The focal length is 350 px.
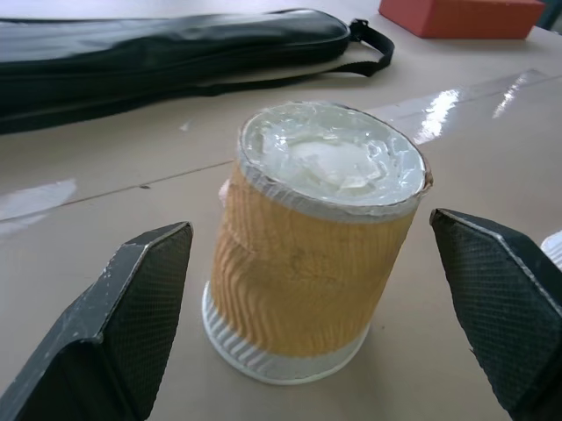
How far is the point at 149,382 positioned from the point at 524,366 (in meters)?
0.071

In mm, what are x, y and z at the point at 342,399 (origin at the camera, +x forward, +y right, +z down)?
(116, 21, 64)

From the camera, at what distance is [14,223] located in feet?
0.500

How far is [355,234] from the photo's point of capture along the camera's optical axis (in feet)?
0.295

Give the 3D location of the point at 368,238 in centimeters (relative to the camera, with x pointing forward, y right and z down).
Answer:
(9.2, 2.3, 0.7)

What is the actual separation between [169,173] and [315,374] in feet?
0.432

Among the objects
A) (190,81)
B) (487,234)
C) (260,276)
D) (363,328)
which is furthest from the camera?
(190,81)

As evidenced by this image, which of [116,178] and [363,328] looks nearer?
[363,328]

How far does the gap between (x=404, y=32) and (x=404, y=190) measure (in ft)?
1.653

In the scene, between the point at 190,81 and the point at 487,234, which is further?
the point at 190,81

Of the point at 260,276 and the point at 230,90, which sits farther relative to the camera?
the point at 230,90

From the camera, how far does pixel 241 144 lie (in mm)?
105

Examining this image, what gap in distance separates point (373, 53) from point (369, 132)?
34.0cm

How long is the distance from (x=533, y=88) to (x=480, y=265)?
0.429 m

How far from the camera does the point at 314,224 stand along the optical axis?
8.7 cm

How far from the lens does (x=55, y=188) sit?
17.3cm

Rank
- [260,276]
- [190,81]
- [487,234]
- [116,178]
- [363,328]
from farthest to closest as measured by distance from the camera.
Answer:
[190,81], [116,178], [363,328], [260,276], [487,234]

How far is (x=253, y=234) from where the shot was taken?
96 mm

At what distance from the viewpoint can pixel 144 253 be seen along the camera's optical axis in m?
0.071

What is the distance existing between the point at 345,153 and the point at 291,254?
3.3cm

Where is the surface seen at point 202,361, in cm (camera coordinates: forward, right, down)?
(11.9, -2.7, 5.2)

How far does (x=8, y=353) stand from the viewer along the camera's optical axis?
11.1cm

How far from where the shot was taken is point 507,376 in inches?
2.59
